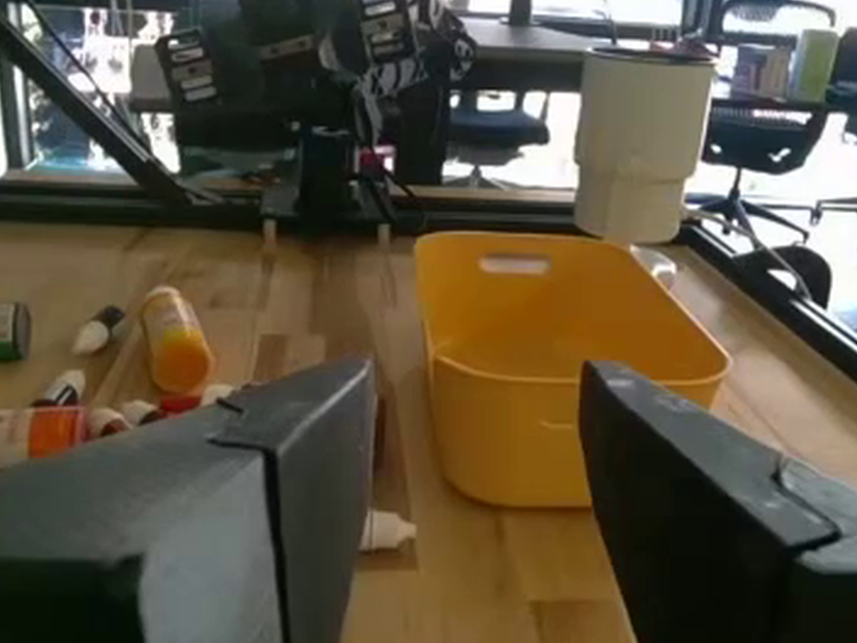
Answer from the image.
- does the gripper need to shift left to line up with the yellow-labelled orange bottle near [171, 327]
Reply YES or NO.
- YES.
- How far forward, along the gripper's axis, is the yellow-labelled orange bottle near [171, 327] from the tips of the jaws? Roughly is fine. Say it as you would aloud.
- Three hundred twenty-six millimetres.
